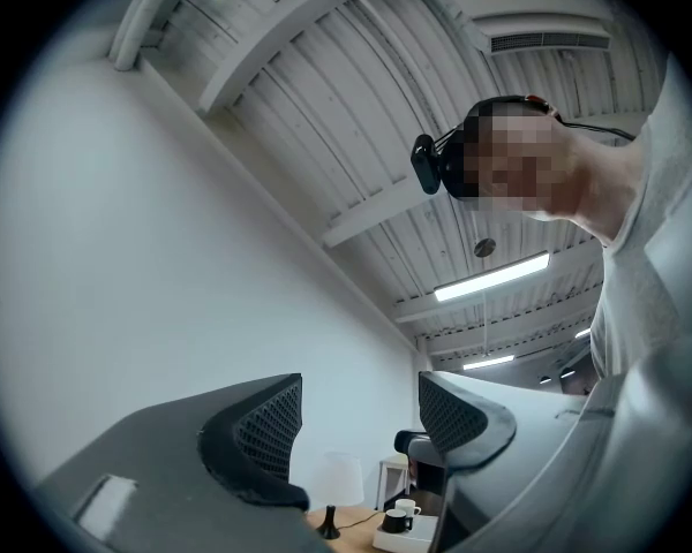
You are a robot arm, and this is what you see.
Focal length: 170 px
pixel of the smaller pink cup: no smaller pink cup in this image
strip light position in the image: 491,275
